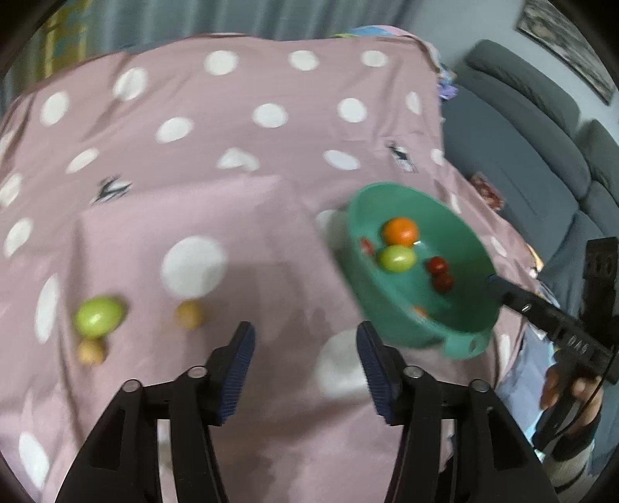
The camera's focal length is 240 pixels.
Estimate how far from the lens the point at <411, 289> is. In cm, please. around 27.6 centimetres
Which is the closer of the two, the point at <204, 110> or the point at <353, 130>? the point at <204, 110>
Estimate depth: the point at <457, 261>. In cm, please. around 28.6 centimetres
